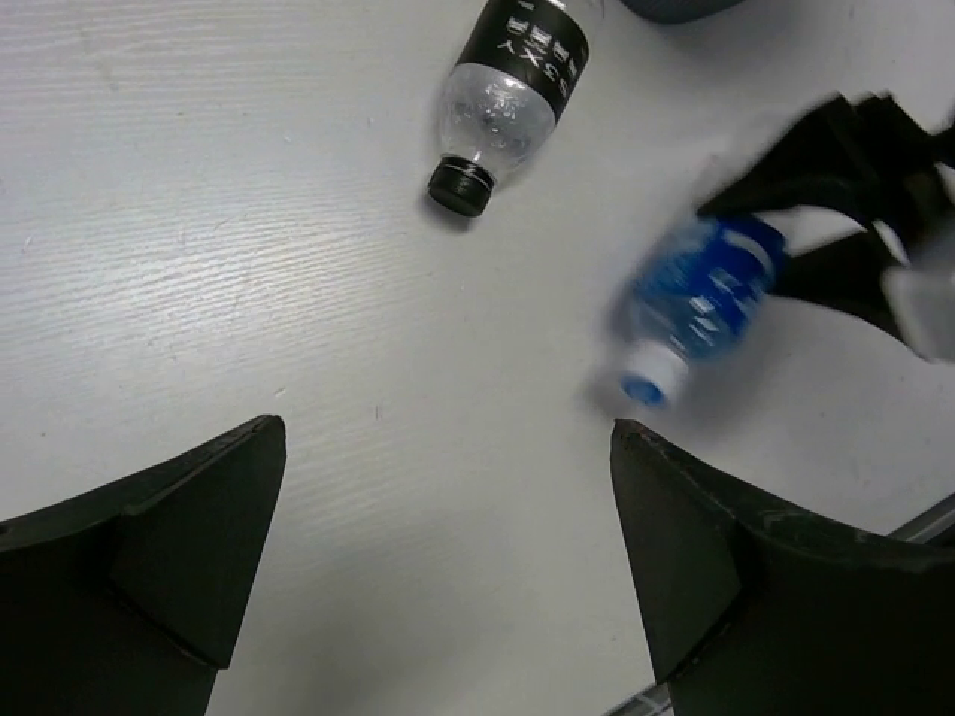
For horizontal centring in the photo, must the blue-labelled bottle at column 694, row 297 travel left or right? left
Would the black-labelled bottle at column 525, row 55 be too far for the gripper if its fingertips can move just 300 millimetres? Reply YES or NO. NO
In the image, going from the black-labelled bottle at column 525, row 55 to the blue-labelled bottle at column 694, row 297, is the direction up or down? down
